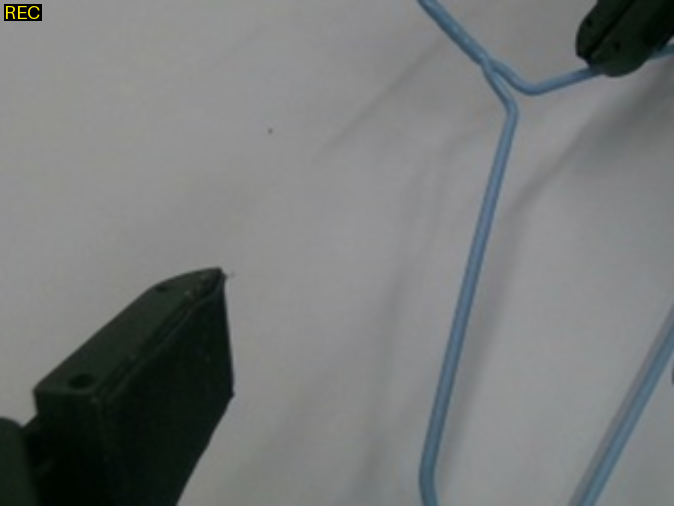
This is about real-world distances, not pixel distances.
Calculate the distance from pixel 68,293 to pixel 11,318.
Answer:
2.0 cm
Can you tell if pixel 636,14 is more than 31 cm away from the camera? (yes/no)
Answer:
no
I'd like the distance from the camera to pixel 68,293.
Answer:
21.4 cm
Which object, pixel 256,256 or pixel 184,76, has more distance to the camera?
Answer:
pixel 184,76
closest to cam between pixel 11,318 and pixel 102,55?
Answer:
pixel 11,318
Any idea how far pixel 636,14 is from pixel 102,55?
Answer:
24.0 cm
